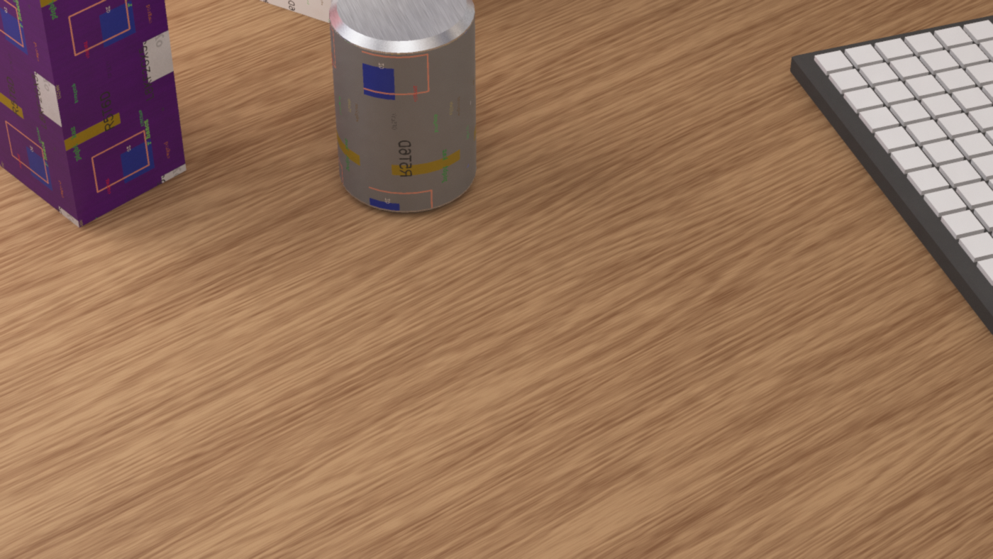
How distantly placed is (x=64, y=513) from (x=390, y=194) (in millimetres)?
253

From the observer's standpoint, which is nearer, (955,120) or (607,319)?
(607,319)

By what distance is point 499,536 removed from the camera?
0.927 meters

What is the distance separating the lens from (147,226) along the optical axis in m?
1.091

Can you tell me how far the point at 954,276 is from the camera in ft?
3.445

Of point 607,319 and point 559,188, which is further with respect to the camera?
point 559,188

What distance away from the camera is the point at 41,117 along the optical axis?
1.059 metres

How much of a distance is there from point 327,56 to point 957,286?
0.392 metres

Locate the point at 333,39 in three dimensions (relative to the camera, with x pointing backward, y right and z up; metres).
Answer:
(-1.050, -0.083, 0.122)

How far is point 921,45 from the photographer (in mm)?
1186

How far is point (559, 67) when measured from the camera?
47.24 inches

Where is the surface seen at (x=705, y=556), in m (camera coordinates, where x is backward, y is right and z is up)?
(-0.918, 0.092, -0.123)

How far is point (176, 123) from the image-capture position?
110.3cm

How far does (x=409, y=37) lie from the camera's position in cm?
103.0

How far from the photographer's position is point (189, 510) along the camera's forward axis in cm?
94.0

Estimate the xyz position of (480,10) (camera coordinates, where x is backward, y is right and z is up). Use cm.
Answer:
(-124.4, -1.0, 16.1)

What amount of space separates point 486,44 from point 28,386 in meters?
0.363

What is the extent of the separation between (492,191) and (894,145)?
0.713ft

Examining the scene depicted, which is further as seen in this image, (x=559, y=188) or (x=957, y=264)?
(x=559, y=188)

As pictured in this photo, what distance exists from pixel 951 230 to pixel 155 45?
419mm

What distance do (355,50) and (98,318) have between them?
7.31 inches
